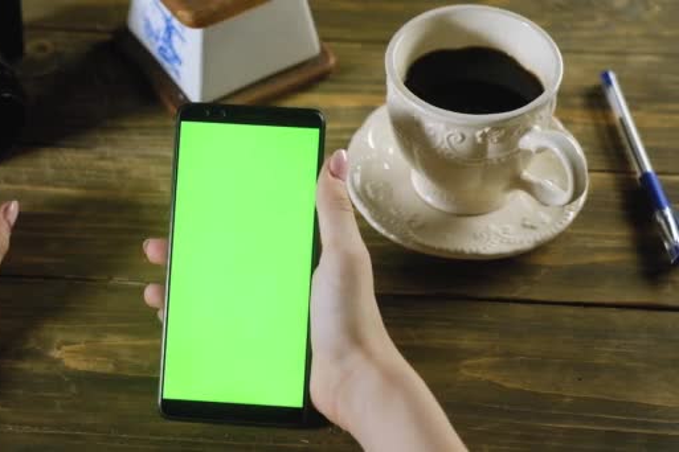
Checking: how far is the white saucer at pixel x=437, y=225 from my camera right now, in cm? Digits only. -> 80.2
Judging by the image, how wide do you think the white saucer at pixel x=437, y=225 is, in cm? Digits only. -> 12.2
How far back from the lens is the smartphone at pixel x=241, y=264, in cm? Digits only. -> 75.8
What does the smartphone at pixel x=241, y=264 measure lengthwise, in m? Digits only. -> 0.166
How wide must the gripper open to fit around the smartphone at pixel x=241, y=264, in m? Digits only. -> 0.076
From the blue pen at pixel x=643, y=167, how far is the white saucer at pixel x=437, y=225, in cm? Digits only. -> 13.0
